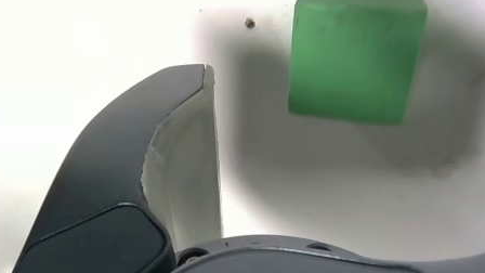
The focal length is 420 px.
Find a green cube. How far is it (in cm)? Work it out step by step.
Location: (357, 35)
Opposite edges: (291, 44), (417, 55)
Size in pixels = sqrt((417 - 291)^2 + (55 - 44)^2) = 126 px
Real size ≈ 3.9 cm
Distance = focal length * real size / size in pixels = 420 * 3.9 / 126 = 13.0 cm
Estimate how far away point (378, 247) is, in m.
0.22
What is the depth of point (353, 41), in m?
0.14
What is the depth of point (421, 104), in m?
0.18
